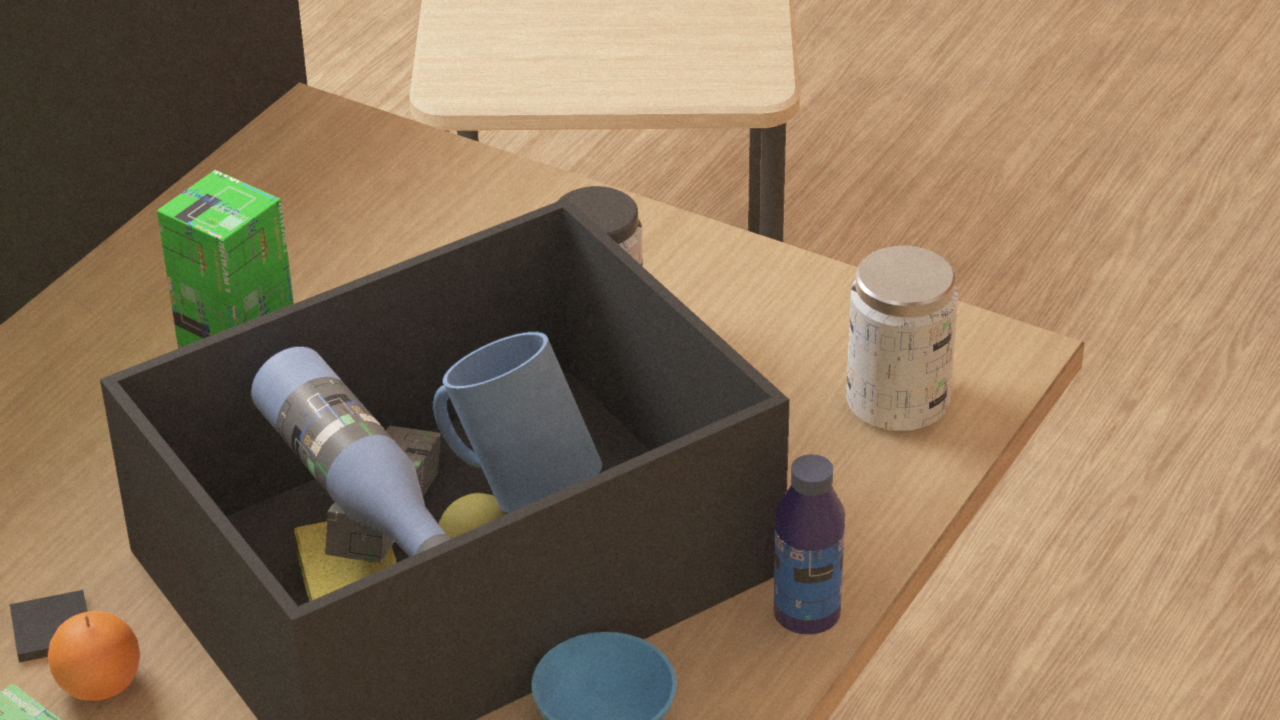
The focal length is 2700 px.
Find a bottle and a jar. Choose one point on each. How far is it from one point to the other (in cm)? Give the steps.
Bottle: at (345, 448), depth ~ 190.6 cm
Jar: at (901, 338), depth ~ 209.2 cm
Offset in the image plane ~ 41.9 cm
Depth offset = 209.2 - 190.6 = 18.6 cm
Distance = sqrt(offset in the image plane**2 + depth offset**2) = sqrt(41.9**2 + 18.6**2) = 45.8 cm
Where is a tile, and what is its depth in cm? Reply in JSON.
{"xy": [42, 622], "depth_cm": 199.0}
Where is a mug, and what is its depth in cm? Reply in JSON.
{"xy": [517, 420], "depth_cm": 194.3}
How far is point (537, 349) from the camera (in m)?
1.996
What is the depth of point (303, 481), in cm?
211.3
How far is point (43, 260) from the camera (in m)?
2.305
